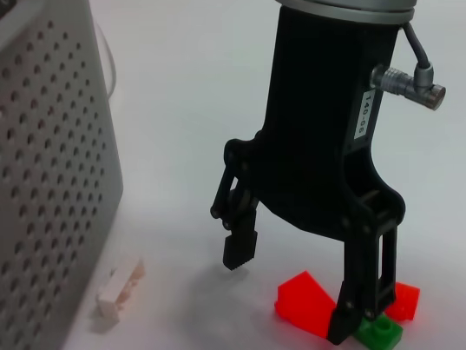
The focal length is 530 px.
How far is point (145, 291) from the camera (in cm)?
29.2
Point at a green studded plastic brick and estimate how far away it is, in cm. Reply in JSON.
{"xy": [380, 334], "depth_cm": 25.9}
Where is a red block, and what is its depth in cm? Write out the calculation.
Pixel: (304, 304)
Edge pixels: (296, 325), (315, 281)
Size in pixels = sqrt((315 - 296)^2 + (325 - 281)^2) = 48 px
Real size: about 2.4 cm
Distance from the camera = focal length * real size / size in pixels = 530 * 2.4 / 48 = 26.5 cm
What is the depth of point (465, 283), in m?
0.296
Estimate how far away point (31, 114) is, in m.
0.216
